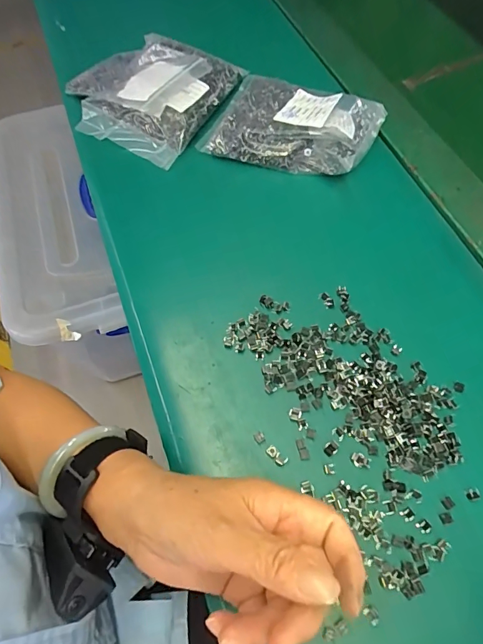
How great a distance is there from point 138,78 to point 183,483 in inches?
16.40

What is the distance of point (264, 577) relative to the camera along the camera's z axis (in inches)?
7.72

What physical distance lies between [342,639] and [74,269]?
0.750m

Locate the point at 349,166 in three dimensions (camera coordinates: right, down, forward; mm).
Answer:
(106, -153, 405)

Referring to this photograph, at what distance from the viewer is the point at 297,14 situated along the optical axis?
0.794 meters

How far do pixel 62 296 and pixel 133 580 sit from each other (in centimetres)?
53.8

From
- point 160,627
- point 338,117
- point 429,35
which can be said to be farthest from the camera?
point 429,35

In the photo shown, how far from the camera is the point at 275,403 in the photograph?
30.5 cm

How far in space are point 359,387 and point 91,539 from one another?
0.684ft

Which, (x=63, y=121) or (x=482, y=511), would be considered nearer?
(x=482, y=511)

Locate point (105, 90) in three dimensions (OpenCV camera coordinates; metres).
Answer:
(-0.149, -0.253, 0.449)

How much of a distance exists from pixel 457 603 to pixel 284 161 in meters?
0.377

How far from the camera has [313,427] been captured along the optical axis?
0.295m

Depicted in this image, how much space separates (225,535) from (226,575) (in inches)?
1.96

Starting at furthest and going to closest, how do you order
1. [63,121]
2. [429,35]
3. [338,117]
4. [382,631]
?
[429,35], [63,121], [338,117], [382,631]

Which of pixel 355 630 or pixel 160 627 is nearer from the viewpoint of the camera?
pixel 355 630

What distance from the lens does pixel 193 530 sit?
20.9 cm

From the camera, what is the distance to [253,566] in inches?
7.77

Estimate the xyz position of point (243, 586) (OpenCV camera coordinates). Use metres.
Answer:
(0.001, 0.151, 0.234)

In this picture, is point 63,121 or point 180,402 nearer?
point 180,402

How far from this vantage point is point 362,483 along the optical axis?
27.7 cm

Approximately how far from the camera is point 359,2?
2.866 ft

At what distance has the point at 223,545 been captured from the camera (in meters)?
0.204
